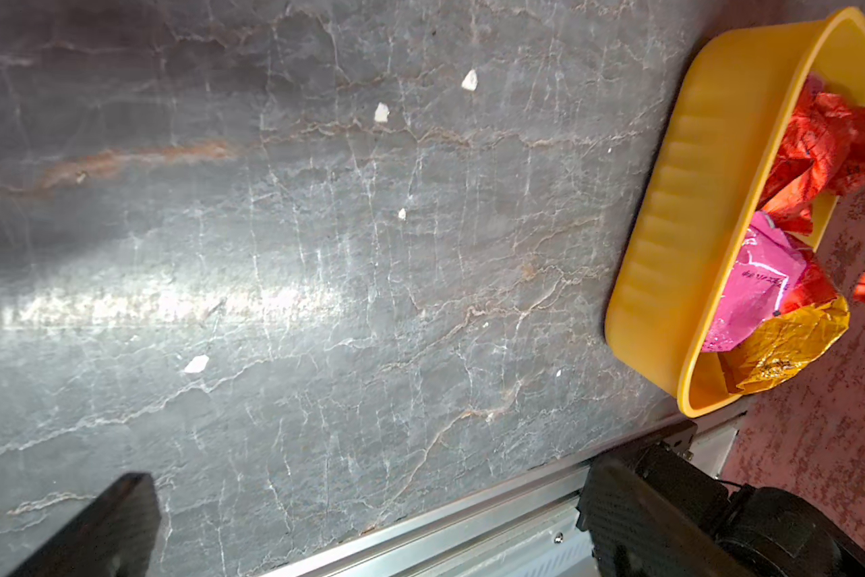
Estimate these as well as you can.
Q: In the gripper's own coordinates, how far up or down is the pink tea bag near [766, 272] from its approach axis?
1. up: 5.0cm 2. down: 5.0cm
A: 2
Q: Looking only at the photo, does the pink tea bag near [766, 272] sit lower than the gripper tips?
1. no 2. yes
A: 1
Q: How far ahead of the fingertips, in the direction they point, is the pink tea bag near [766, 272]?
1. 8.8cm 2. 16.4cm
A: 2
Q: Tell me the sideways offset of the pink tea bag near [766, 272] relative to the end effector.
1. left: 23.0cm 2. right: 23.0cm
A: 2
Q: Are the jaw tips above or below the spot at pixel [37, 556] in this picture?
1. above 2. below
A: 1
